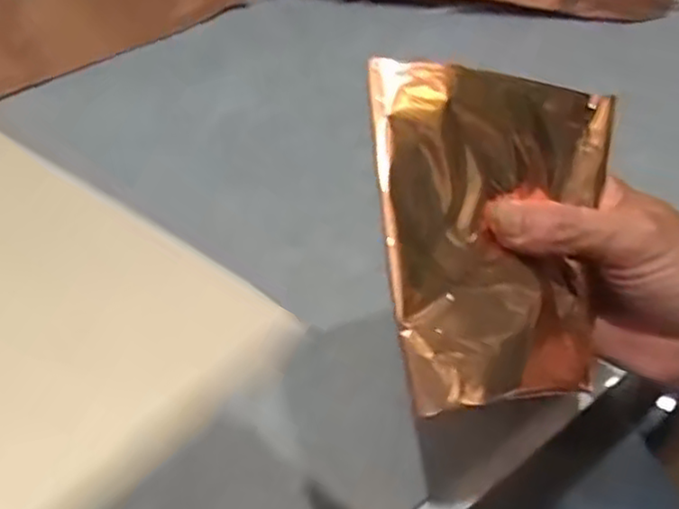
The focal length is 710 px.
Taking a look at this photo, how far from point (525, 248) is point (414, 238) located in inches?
2.06

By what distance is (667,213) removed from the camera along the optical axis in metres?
0.302

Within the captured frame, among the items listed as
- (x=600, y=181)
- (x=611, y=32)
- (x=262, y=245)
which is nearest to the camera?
(x=600, y=181)

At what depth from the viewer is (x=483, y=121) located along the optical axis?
288mm

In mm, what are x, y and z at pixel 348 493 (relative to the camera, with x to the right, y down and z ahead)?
(4, 113, 338)

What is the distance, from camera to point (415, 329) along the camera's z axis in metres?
0.254

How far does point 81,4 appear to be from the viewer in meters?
0.584

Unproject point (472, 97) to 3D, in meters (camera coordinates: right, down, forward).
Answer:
(0.054, -0.063, 0.283)

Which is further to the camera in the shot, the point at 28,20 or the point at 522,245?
the point at 28,20

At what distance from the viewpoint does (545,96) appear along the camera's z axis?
0.298 m

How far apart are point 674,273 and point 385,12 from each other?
1.206 feet

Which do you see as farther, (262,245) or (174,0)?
(174,0)

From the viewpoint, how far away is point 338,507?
334mm

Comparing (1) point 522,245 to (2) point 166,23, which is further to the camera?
(2) point 166,23

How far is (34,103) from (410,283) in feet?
1.202

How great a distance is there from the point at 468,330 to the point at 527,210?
0.060 meters

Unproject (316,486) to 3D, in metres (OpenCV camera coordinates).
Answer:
(-0.011, 0.109, 0.335)

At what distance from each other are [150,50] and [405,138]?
29.0cm

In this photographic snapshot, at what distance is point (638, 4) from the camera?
0.664 meters

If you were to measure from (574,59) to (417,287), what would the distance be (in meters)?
0.432

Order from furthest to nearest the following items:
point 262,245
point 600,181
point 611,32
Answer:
point 611,32, point 262,245, point 600,181

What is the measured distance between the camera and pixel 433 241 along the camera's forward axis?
269 millimetres

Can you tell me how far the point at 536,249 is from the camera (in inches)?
11.27
